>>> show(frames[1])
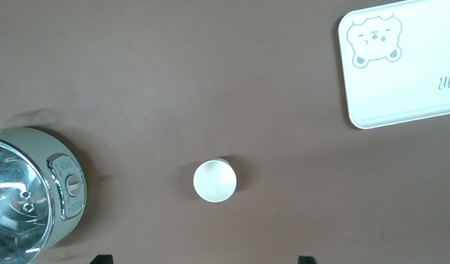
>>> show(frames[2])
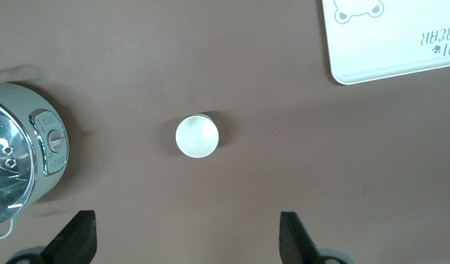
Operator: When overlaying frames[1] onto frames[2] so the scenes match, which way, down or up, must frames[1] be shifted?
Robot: up
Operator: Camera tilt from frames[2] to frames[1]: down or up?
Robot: up
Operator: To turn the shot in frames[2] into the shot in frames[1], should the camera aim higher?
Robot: yes
